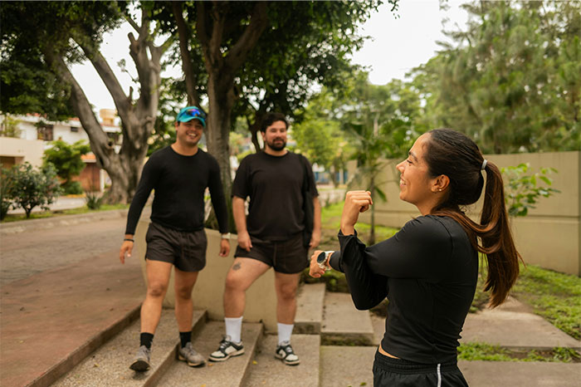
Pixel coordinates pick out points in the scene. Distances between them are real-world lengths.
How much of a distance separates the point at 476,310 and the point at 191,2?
5.67 meters

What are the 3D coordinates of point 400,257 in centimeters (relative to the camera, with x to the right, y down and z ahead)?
(36, 21, 162)

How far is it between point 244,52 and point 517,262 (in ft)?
19.3

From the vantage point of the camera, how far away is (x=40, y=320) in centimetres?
427

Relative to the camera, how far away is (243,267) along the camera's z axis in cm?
405

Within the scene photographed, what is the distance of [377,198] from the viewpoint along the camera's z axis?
34.7ft

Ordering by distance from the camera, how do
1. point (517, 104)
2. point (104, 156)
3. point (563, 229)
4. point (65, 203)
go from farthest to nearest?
point (65, 203), point (104, 156), point (517, 104), point (563, 229)

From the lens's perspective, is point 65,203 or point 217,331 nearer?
point 217,331

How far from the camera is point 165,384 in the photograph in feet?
11.8

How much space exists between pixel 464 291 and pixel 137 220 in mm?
2760

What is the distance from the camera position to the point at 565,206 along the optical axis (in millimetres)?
8953

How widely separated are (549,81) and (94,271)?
977 cm

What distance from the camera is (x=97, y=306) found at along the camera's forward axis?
15.8 feet

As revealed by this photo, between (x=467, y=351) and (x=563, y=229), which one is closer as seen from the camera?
(x=467, y=351)

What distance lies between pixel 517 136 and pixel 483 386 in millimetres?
7840

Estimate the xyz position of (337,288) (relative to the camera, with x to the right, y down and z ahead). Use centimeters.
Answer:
(66, 134, 700)

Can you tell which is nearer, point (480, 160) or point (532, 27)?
point (480, 160)

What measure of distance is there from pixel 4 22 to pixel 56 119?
6937 millimetres

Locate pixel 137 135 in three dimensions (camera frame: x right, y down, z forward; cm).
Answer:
(-652, -246, 2120)

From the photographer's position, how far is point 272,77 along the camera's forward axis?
8383 millimetres

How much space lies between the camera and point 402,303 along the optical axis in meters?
1.73

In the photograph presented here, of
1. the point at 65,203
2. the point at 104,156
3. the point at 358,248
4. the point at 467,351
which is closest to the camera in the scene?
the point at 358,248

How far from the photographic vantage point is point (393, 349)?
1767 mm
